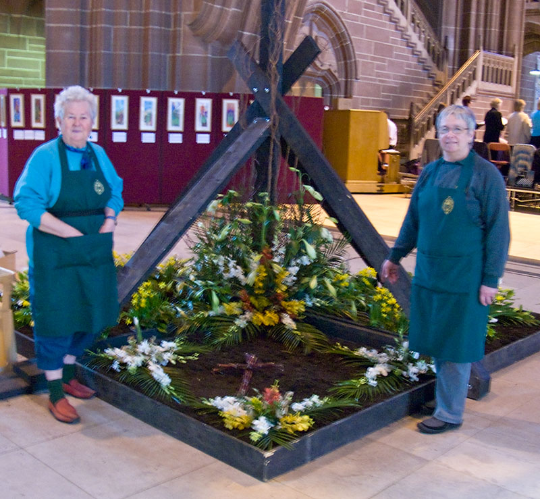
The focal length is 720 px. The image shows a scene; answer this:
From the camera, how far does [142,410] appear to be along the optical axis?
3322 mm

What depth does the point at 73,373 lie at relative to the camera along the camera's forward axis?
3.60 metres

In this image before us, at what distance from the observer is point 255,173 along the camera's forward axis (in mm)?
4879

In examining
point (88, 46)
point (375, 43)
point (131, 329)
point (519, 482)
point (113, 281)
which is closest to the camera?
point (519, 482)

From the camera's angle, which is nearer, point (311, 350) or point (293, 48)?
point (311, 350)

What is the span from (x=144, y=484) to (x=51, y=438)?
2.05ft

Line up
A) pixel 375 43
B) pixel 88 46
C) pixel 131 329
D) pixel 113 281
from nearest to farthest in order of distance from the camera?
pixel 113 281 → pixel 131 329 → pixel 88 46 → pixel 375 43

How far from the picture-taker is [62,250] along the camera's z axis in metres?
3.18

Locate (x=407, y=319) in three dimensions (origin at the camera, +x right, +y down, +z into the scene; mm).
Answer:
(832, 425, 4340)

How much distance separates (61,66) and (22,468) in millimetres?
9645

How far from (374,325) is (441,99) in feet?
49.7

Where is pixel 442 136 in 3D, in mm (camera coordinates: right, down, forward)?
(776, -511, 3227)

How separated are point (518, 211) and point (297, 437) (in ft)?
33.6

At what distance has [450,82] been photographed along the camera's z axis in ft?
60.2

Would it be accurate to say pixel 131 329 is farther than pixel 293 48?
No

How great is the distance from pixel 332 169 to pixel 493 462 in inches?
83.1

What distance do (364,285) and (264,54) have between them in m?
1.76

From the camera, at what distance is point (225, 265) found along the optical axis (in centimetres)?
449

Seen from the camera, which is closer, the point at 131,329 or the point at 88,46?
the point at 131,329

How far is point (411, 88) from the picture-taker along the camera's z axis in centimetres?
1903

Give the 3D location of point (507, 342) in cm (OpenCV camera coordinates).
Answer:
(147, 58, 443)

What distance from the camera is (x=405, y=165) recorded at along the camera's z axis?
17281 millimetres

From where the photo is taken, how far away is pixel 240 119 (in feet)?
15.1
